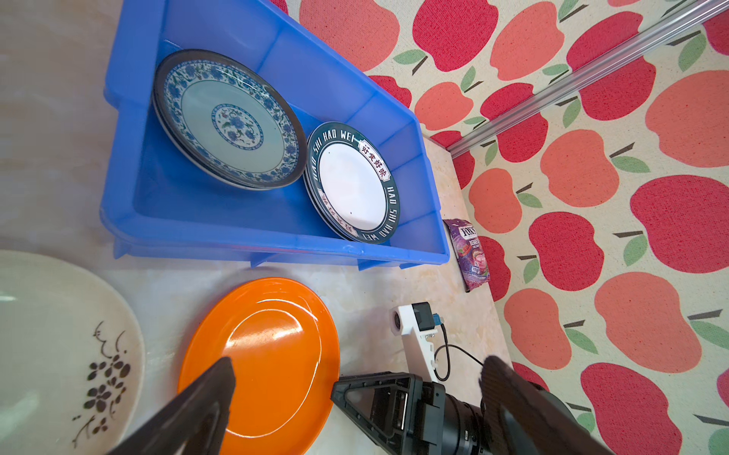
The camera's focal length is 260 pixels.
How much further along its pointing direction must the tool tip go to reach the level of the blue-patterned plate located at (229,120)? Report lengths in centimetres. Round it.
About 22 centimetres, forward only.
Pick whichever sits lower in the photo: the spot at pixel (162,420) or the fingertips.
In the photo, the spot at pixel (162,420) appears lower than the fingertips.
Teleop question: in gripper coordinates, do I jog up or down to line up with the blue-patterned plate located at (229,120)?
It's up.
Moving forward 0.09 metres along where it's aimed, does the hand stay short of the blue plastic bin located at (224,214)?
yep
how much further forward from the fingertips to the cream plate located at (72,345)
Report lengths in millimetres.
Approximately 54 millimetres.
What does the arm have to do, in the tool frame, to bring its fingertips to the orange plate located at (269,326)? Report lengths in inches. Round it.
The hand-frame displacement from the fingertips to the orange plate located at (269,326) is 3 inches left, 4 inches down and 5 inches forward.
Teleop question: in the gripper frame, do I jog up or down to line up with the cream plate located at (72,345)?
In the tool frame, pointing straight at the cream plate located at (72,345) requires the gripper to move down.
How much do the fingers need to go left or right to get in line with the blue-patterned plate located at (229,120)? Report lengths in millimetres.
It comes to 133 millimetres left.
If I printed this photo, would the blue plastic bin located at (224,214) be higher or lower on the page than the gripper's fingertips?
In the photo, the blue plastic bin located at (224,214) appears higher than the gripper's fingertips.
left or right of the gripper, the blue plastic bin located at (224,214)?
Left, that's it.
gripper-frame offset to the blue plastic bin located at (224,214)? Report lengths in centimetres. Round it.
It's 13 centimetres left, 2 centimetres down and 17 centimetres forward in the gripper's frame.
